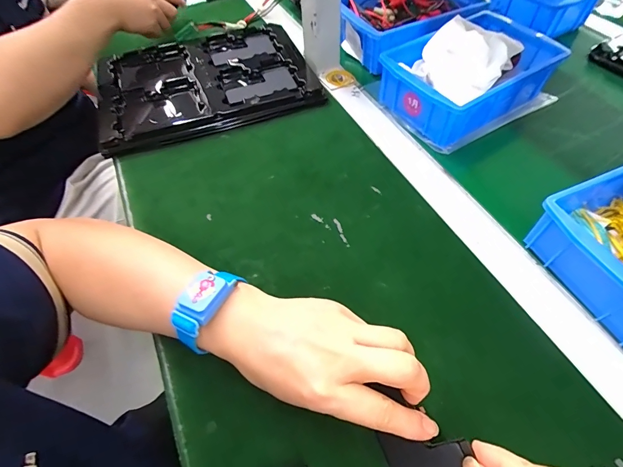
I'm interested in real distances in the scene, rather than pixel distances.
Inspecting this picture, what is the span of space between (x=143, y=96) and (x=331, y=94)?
260 millimetres

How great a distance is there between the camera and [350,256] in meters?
0.344

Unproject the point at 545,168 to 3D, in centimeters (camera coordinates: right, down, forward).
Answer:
(29.0, -8.1, 42.9)

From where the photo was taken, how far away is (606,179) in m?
0.306

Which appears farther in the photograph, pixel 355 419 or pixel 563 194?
pixel 563 194

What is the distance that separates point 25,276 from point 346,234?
269 mm

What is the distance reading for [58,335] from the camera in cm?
28.2

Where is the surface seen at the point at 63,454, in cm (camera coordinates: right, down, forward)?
(-16.8, 15.0, 23.4)

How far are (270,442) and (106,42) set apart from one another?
0.560 meters

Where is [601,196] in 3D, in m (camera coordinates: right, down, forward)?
(0.280, -0.035, 0.334)

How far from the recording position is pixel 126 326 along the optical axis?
29.0 centimetres

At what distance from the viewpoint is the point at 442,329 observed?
0.302m

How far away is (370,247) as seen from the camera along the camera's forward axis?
0.350m

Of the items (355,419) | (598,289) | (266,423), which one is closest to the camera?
(355,419)

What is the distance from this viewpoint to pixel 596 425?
0.250 m

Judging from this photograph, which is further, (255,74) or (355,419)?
(255,74)

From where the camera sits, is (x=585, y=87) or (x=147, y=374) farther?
(x=147, y=374)

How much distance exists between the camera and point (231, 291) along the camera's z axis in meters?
0.251

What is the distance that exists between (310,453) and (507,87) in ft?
1.355

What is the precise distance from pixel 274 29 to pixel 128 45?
22.2cm

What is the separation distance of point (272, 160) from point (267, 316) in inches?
9.03

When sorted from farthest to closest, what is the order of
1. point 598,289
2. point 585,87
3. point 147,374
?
point 147,374
point 585,87
point 598,289

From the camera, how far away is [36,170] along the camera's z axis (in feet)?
2.056
